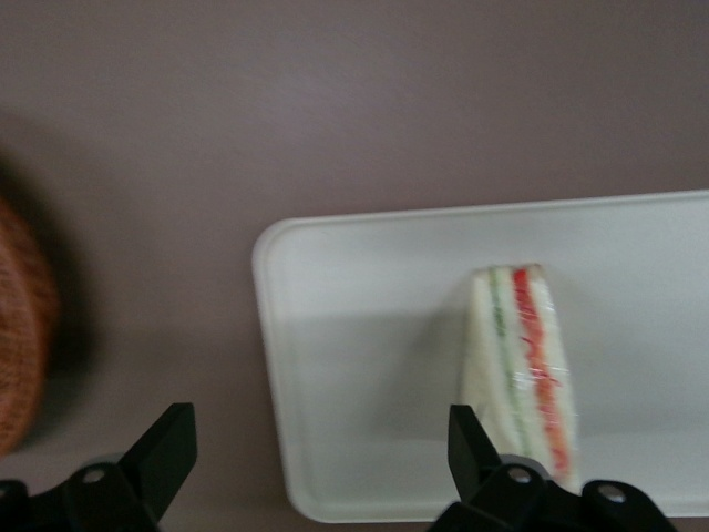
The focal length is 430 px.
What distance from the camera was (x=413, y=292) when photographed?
320 mm

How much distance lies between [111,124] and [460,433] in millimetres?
310

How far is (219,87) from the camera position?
0.957 feet

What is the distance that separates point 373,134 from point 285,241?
0.098 m

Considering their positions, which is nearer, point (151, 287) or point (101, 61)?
point (101, 61)

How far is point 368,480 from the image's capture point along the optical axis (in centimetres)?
36.7

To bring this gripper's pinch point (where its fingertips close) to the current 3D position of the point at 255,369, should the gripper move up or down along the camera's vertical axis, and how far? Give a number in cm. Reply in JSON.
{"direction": "down", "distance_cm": 2.7}

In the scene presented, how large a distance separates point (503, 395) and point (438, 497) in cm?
16.9

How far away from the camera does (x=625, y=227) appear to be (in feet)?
0.979

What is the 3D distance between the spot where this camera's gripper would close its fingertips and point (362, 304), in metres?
0.165

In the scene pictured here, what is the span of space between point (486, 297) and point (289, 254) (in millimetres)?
144

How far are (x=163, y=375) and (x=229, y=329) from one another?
0.239 ft

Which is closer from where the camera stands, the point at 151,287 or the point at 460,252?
the point at 460,252

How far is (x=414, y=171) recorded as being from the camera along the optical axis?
29.8 centimetres

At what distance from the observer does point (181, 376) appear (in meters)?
0.353

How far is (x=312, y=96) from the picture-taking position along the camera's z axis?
0.290 m

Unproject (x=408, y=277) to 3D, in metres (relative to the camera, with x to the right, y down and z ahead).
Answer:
(0.037, 0.004, 0.317)

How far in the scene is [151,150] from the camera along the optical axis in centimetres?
30.5

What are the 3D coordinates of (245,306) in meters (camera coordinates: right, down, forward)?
(-0.087, 0.027, 0.333)

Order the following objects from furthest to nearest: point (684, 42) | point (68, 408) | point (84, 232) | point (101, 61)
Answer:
point (68, 408) → point (84, 232) → point (101, 61) → point (684, 42)

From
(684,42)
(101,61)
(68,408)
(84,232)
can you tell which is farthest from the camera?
(68,408)

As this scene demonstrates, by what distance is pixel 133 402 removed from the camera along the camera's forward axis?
14.25 inches

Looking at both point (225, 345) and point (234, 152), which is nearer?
point (234, 152)

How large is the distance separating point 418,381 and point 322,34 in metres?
0.259

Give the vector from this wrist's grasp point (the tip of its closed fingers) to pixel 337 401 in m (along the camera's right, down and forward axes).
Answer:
(-0.004, 0.053, 0.185)

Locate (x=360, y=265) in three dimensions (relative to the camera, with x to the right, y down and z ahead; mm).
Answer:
(2, -5, 317)

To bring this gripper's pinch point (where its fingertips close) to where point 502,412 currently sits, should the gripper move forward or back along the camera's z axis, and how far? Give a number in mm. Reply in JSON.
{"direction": "forward", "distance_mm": 83}
